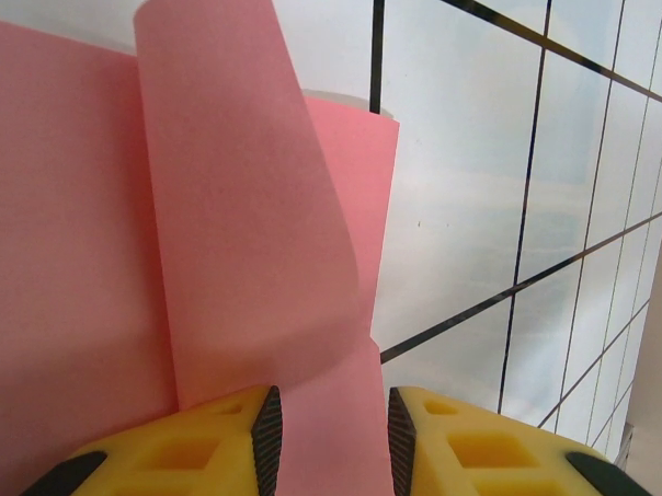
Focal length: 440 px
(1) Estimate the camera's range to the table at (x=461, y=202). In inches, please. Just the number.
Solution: 5.6
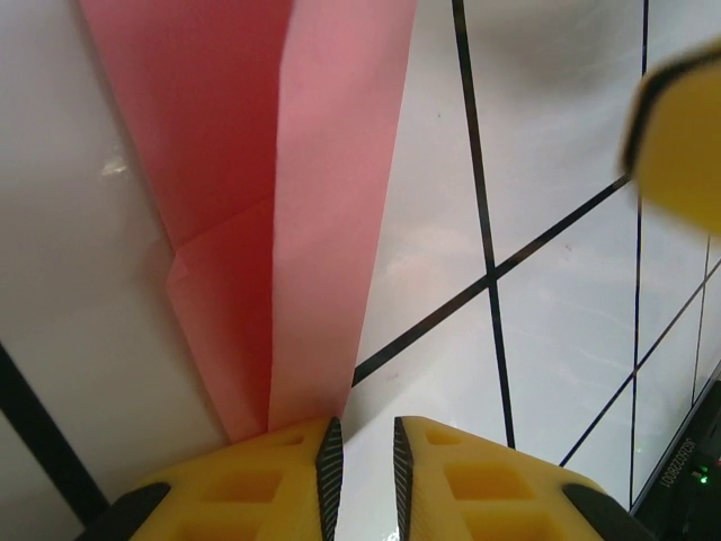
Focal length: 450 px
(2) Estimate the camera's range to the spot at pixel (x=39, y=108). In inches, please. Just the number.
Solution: 2.1
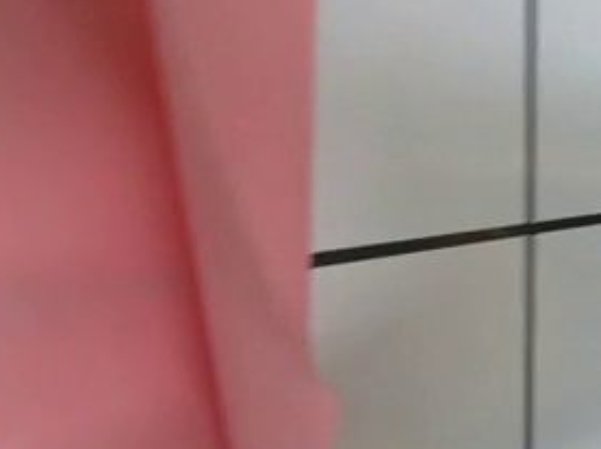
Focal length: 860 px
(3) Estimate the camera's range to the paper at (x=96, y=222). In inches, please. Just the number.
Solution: 7.0
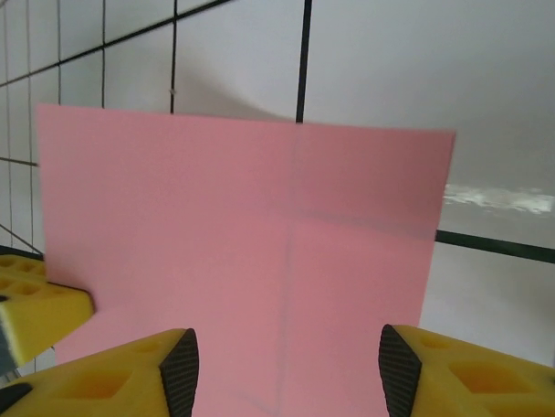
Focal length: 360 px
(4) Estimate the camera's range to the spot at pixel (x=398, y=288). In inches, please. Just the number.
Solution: 5.0
